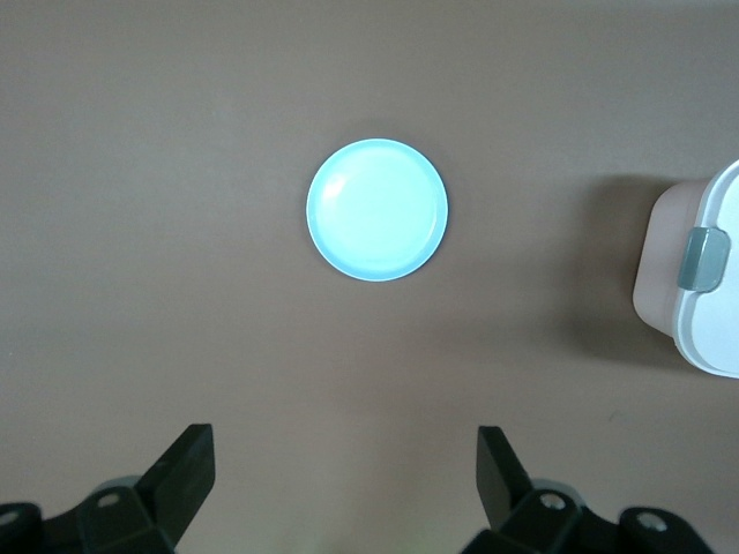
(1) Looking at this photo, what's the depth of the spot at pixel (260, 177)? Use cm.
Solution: 60.4
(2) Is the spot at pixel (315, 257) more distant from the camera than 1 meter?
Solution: no
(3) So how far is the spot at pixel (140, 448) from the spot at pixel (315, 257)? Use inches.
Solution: 15.5
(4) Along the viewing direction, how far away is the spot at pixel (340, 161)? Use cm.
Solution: 58.6
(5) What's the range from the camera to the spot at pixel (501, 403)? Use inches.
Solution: 25.4
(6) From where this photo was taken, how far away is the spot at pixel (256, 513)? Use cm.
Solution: 67.9
